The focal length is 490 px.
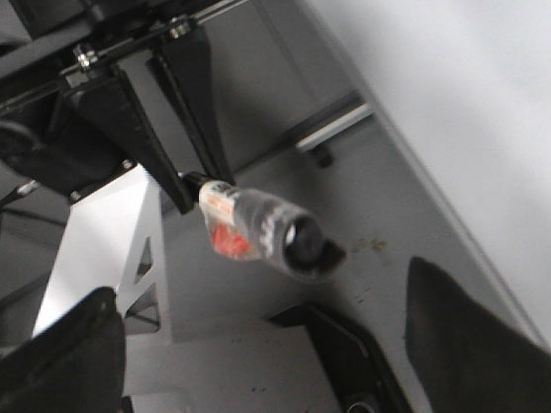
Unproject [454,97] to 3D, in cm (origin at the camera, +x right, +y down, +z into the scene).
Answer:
(15.4, -9.4, 42.4)

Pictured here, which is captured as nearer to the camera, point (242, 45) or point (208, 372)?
point (208, 372)

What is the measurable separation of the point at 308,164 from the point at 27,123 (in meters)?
0.950

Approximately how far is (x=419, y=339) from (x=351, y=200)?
1131 millimetres

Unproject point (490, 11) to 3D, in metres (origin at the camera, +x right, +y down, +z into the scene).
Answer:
(0.160, -0.146, 0.366)

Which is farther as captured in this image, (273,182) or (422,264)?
(273,182)

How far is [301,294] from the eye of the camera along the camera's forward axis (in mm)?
1185

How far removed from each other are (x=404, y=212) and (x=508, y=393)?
111.4 centimetres

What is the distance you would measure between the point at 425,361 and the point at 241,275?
1180 millimetres

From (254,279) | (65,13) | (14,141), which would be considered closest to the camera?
(65,13)

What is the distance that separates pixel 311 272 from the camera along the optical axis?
0.504 feet

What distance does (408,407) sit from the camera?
965 mm

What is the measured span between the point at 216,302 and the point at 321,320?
33.4 cm

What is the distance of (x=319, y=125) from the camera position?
126.8 centimetres

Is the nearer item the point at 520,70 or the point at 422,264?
the point at 422,264

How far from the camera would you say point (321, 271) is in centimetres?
15.4

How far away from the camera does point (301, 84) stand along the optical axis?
1.118 m

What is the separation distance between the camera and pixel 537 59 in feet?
1.110

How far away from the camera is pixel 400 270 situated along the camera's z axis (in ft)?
3.638

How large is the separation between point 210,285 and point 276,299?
0.198 m

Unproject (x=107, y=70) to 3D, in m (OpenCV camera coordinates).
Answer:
(-0.066, -0.053, 0.188)

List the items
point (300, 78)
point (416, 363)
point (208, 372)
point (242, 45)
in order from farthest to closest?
1. point (300, 78)
2. point (242, 45)
3. point (208, 372)
4. point (416, 363)

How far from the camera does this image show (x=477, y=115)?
40.4cm
